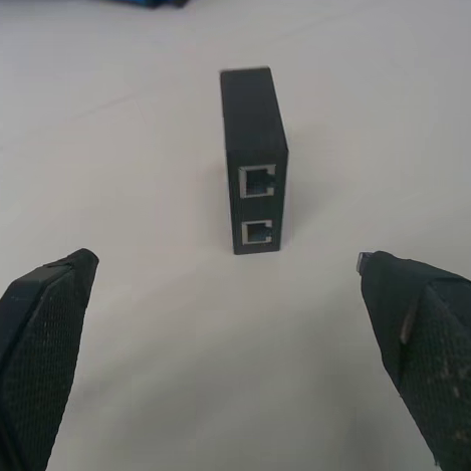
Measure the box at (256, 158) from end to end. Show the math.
True span: about 7.4 cm
Opposite edges: (250, 68), (264, 252)
Span in the image = sqrt((264 - 250)^2 + (252 - 68)^2) = 185 px
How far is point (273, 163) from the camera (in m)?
0.134
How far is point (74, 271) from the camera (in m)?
0.090
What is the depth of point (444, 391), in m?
0.067
